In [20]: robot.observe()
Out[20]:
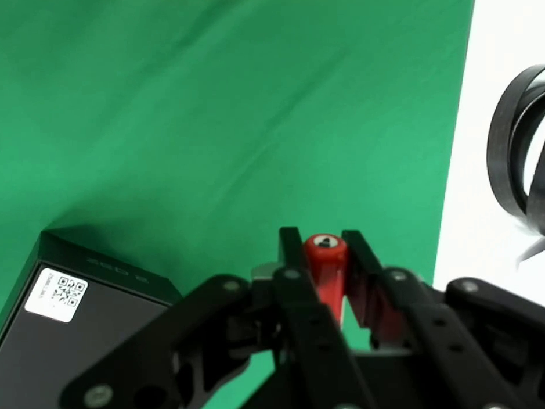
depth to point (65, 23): 0.277 m
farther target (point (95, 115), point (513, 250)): Point (513, 250)
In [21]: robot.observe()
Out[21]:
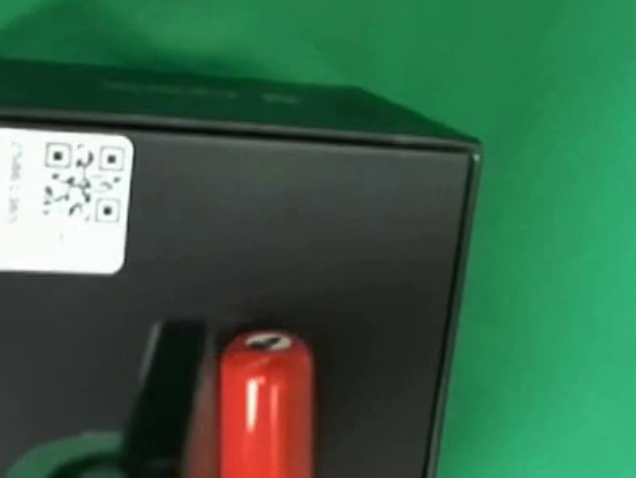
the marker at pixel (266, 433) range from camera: 0.229 m
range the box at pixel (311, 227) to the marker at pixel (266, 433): 0.041 m
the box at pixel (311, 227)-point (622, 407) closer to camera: The box at pixel (311, 227)
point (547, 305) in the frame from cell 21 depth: 0.344 m
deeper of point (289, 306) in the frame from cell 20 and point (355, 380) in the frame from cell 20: Point (289, 306) in the frame from cell 20
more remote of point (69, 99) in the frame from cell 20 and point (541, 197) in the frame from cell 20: Point (541, 197) in the frame from cell 20
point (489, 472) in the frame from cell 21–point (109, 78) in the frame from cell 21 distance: 0.169 m
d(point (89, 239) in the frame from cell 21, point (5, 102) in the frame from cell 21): 0.029 m
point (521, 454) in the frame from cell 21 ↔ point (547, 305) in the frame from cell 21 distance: 0.046 m
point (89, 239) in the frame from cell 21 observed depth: 0.216 m
